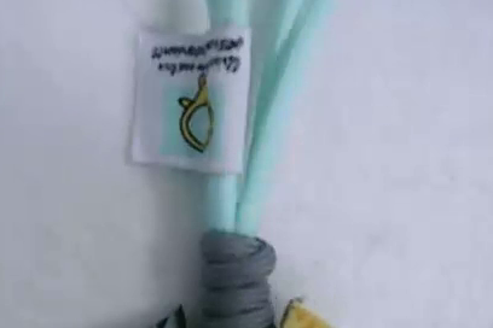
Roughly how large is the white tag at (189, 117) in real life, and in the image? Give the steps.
Physical span ≈ 3.2 cm
Edge pixels: (187, 168), (194, 35)
Span in the image = √((194 - 187)² + (168 - 35)²) = 133 px
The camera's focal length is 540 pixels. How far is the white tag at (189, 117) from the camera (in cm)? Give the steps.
Depth = focal length · physical span / span in the image = 540 · 3.2 / 133 = 13.0 cm
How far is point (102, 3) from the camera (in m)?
0.12
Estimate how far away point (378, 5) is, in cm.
14.2
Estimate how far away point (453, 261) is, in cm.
15.0
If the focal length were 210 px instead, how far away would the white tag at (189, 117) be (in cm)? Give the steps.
Depth = focal length · physical span / span in the image = 210 · 3.2 / 133 = 5.1 cm
